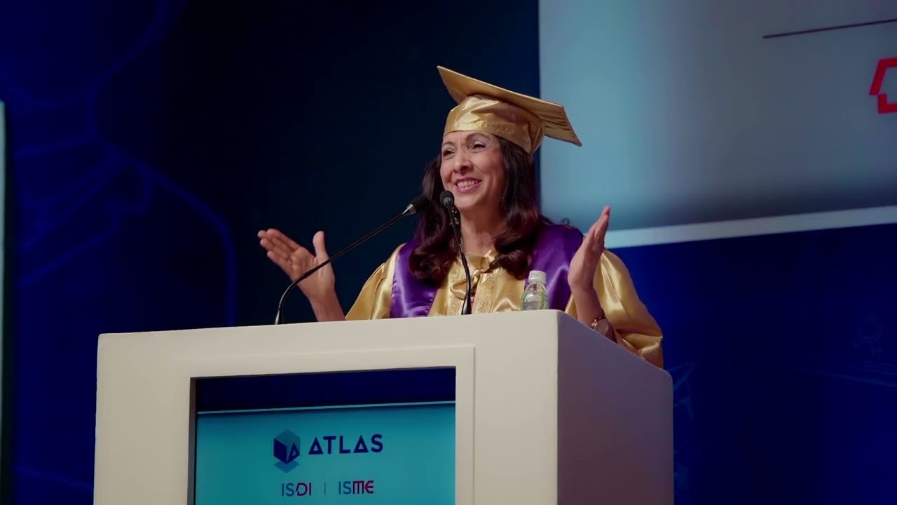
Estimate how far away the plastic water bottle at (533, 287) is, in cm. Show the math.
Opposite edges: (535, 270), (535, 309)
Physical size ≈ 7.2 cm
Size in pixels = 309 − 270 = 39 px
Focal length ≈ 2480 px
Depth = focal length × physical size ÷ size in pixels = 2480 × 7.2 ÷ 39 = 457.8 cm
